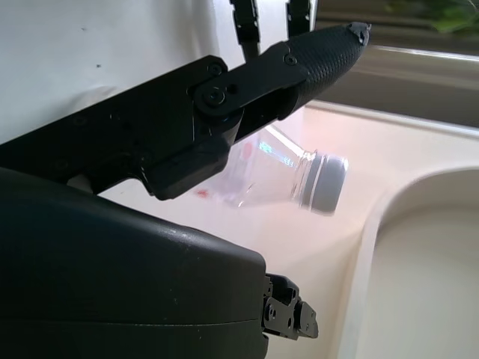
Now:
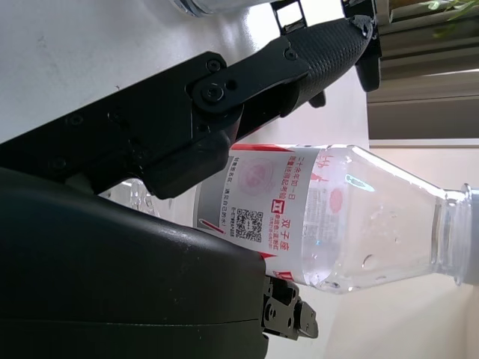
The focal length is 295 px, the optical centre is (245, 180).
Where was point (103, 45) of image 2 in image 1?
out of view
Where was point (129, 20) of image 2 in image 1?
out of view
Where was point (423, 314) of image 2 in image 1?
[320, 252]
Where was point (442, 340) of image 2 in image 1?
[328, 271]
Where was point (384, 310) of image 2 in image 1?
[290, 247]
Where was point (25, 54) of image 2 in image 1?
out of view
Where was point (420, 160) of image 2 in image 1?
[345, 126]
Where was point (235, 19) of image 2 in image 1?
out of view
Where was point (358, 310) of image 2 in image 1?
[270, 245]
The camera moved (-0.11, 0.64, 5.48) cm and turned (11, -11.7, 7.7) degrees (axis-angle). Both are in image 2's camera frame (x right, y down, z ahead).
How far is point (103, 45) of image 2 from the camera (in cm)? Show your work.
Same point in image 1: out of view, so can't triangulate
Depth by eye ≈ 15.0 cm
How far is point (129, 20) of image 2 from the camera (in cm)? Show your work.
Same point in image 1: out of view, so can't triangulate
Depth by eye ≈ 16.2 cm
